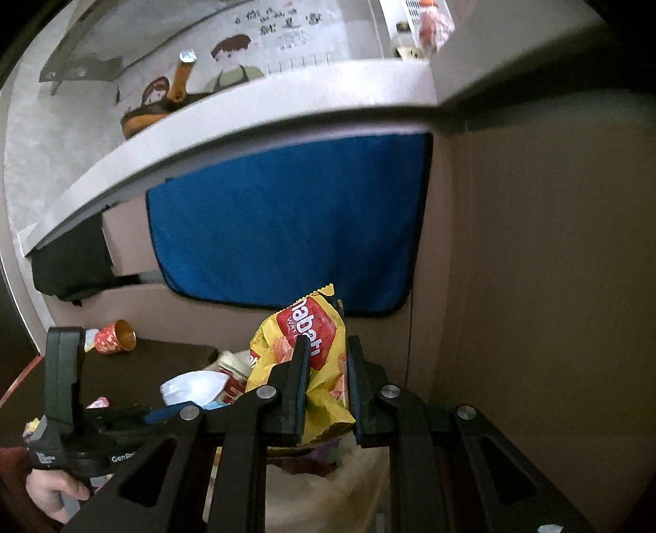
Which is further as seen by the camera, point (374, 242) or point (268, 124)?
point (374, 242)

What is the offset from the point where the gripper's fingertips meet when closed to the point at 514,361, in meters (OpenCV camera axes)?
(0.136, 0.024, 0.010)

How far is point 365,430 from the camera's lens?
65 mm

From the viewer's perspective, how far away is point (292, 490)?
153 millimetres

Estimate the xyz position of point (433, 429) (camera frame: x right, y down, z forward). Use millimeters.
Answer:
(33, 46, 62)

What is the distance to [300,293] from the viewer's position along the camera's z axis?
0.315m

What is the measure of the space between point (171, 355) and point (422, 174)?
471 millimetres

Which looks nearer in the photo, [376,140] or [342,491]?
[342,491]

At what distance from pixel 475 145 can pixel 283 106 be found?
18.2cm

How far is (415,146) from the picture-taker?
224 millimetres

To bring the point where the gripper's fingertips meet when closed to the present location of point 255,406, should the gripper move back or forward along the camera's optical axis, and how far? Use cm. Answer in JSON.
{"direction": "back", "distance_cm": 6.1}

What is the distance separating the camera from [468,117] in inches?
7.13

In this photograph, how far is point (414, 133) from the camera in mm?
220

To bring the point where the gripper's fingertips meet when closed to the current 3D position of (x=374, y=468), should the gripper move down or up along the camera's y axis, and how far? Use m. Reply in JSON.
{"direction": "down", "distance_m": 0.127}

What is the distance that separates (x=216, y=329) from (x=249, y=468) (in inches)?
14.48

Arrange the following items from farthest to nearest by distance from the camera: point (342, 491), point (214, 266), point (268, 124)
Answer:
point (214, 266)
point (268, 124)
point (342, 491)

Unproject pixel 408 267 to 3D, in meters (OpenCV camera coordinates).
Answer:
(0.094, -0.011, 0.280)

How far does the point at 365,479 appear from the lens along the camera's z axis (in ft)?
0.528

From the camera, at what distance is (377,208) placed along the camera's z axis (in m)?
0.257

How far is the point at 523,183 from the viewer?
11.4 centimetres

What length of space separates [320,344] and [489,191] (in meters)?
0.172

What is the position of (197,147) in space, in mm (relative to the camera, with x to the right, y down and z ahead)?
(-151, -153, 240)

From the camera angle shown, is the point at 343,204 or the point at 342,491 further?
the point at 343,204

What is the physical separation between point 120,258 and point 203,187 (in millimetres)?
250

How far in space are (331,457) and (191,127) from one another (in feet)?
1.242

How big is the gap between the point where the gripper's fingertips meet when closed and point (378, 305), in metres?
0.188

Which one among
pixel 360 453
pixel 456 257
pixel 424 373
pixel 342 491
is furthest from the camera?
pixel 424 373
